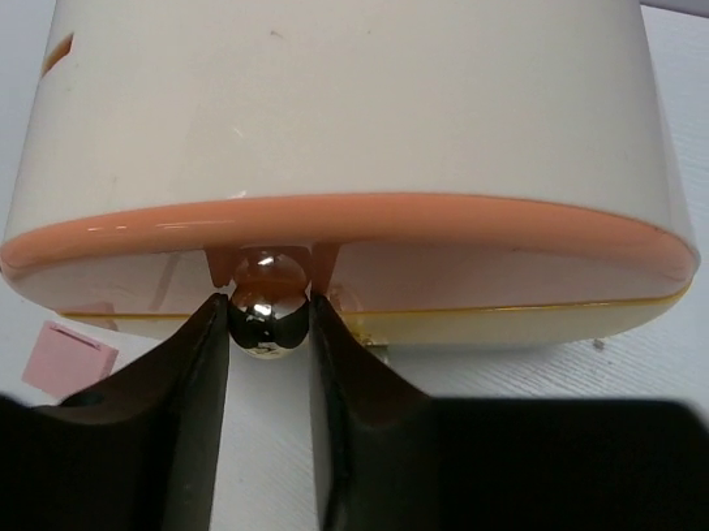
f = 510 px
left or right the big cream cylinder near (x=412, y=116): Right
